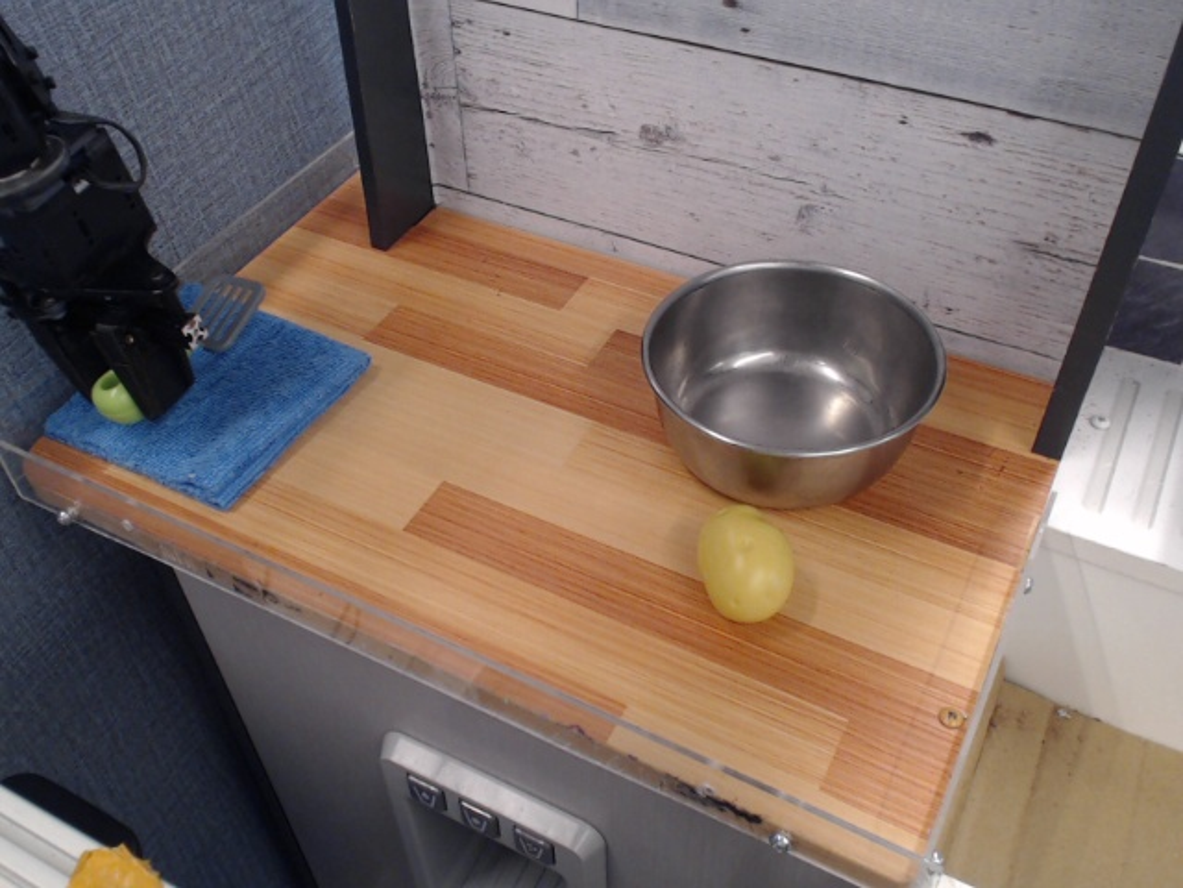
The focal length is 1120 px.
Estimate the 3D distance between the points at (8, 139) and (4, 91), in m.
0.017
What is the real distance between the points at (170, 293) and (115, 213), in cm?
4.3
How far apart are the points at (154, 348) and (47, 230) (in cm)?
5.9
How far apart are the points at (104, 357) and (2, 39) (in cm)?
14.1
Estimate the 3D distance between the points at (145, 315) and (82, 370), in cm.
5.1
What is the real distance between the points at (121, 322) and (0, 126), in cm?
7.9
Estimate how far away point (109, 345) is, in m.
0.432
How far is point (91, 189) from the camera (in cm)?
41.8
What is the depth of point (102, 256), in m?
0.428
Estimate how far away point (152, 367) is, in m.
0.453
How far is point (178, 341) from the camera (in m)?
0.428
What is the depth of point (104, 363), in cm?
47.2
